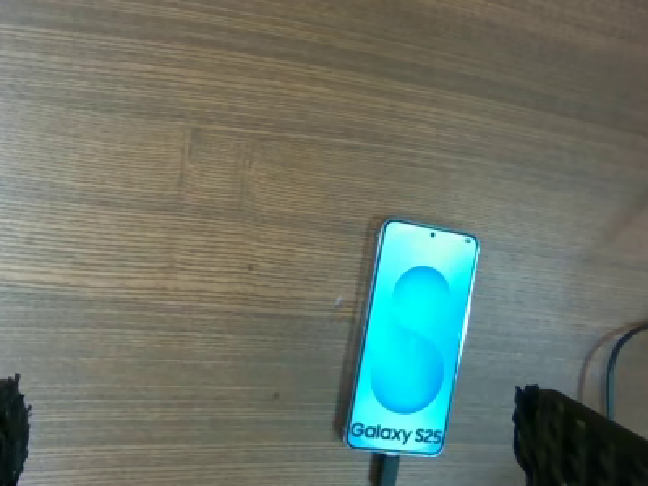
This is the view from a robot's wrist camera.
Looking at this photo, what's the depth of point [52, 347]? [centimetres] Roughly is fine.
roughly 28cm
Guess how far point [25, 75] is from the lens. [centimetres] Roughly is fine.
roughly 27cm
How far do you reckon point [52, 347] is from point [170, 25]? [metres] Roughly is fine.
roughly 0.19m
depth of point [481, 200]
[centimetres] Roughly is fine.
roughly 36cm
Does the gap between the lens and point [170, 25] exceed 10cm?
yes
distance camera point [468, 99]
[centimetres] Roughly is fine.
roughly 36cm
